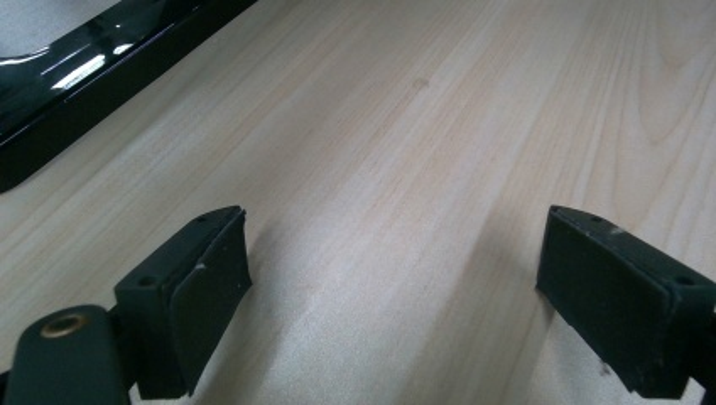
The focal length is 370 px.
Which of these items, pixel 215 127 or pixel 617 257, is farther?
pixel 215 127

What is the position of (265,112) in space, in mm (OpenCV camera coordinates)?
(-33, -32, 131)

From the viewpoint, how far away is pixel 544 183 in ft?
0.39

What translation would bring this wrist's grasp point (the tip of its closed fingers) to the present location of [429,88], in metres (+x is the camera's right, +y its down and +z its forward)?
(0.017, -0.050, 0.023)

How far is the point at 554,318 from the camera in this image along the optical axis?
9.8 centimetres

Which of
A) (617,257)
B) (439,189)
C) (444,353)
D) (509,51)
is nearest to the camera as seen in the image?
(617,257)

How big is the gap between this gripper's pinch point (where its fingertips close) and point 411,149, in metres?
0.03

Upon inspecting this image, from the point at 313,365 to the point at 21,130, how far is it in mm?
112

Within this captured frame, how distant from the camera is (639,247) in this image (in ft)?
0.21

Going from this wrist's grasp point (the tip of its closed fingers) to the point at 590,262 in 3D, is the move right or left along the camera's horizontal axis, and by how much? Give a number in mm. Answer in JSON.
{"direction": "right", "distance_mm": 35}

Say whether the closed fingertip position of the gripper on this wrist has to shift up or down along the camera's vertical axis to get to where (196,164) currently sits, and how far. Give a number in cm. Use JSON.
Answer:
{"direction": "up", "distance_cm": 2.0}

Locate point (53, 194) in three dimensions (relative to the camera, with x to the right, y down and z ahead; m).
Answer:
(-0.096, -0.002, 0.114)

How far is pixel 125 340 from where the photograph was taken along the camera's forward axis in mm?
60

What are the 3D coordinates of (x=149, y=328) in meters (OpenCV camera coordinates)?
(-0.034, 0.021, 0.060)

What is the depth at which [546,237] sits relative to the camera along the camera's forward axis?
8.3cm

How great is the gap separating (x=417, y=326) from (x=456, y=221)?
34 mm

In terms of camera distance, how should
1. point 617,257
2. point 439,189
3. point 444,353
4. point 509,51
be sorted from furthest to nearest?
1. point 509,51
2. point 439,189
3. point 444,353
4. point 617,257

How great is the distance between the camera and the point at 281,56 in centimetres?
14.4

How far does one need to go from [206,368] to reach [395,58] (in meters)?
0.12

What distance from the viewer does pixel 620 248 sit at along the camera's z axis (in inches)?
2.54

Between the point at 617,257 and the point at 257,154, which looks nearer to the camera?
the point at 617,257

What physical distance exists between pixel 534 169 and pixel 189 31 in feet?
0.45

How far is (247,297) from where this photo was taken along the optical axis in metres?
0.10

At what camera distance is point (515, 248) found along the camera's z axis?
0.11 m

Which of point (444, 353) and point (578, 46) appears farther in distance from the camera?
point (578, 46)

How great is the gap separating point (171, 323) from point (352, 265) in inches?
2.09

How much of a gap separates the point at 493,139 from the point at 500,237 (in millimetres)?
37
